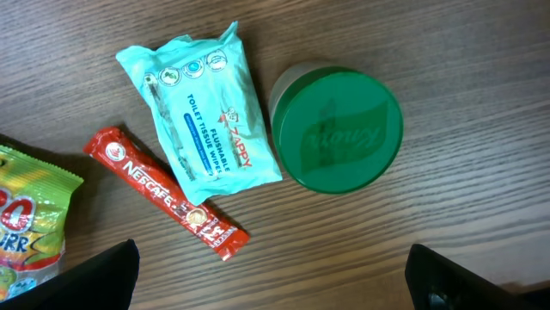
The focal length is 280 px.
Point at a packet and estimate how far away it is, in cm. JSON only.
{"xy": [190, 77], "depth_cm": 18.0}
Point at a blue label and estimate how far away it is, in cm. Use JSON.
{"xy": [192, 126], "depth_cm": 19.5}
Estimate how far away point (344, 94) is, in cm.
13.5
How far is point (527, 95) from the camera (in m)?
0.228
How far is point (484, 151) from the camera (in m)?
0.245
